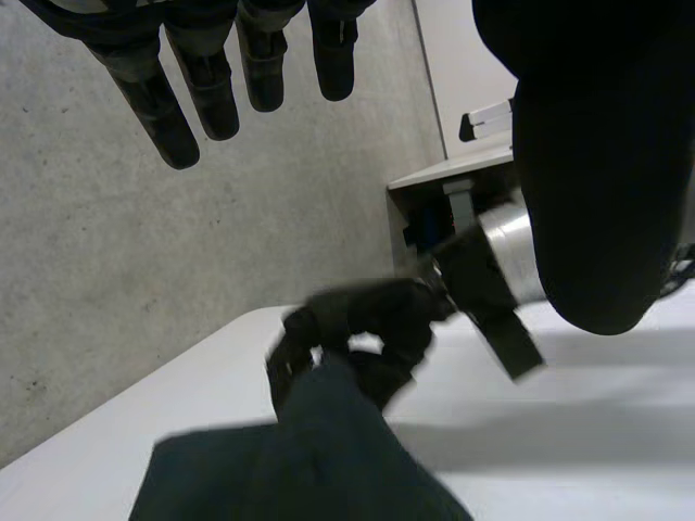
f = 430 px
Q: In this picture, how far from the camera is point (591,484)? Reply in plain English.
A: Roughly 27.9 cm from the viewpoint.
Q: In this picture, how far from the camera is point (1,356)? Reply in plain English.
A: 54.7 cm.
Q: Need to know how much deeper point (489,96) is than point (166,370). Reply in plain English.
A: 157.1 cm.
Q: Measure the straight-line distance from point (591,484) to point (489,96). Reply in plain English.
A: Around 234.6 cm.
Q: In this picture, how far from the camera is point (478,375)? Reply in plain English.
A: The camera is 44.3 cm from point (478,375).
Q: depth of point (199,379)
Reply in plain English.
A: Point (199,379) sits about 63.6 cm away.
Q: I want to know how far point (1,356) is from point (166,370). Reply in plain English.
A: Best guess: 23.0 cm.
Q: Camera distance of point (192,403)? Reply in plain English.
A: Roughly 56.0 cm.
